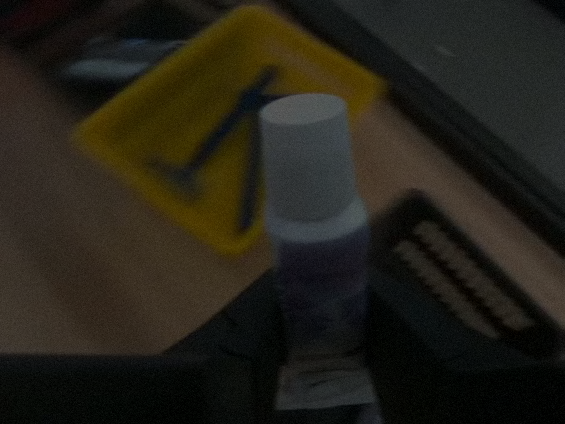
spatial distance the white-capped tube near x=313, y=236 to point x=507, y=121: 1739 mm
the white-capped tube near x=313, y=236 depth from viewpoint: 67 mm
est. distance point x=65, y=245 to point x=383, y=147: 227 mm
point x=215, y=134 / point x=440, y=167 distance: 169 mm
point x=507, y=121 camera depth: 1509 mm
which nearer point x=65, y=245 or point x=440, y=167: Point x=65, y=245
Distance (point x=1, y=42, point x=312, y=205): 285 mm
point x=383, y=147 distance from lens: 291 mm
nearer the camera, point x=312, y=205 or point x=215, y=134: Point x=312, y=205
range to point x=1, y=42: 252 mm
